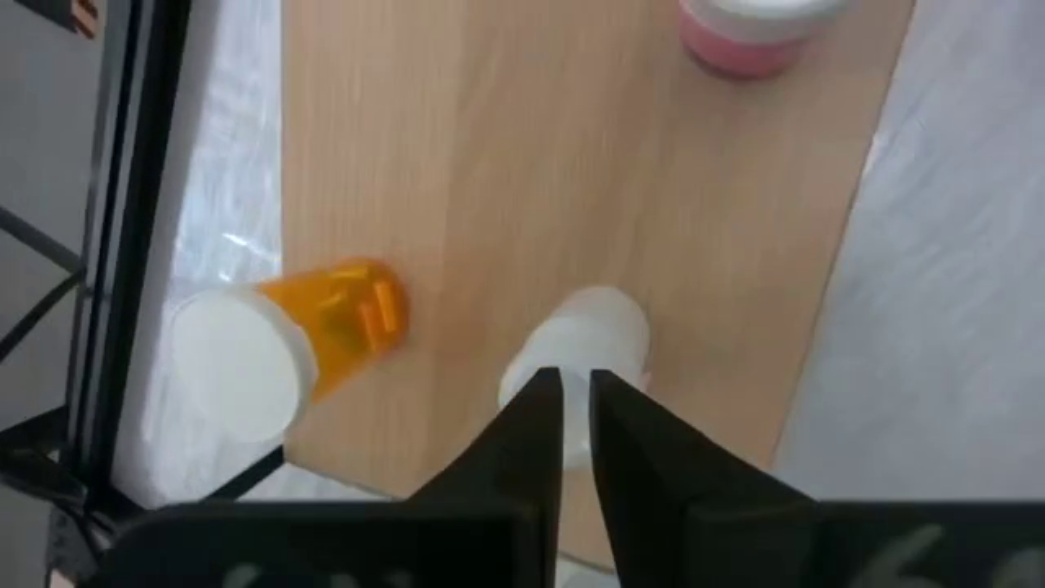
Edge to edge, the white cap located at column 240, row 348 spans 0.04 m.
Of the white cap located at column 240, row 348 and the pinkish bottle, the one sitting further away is the white cap.
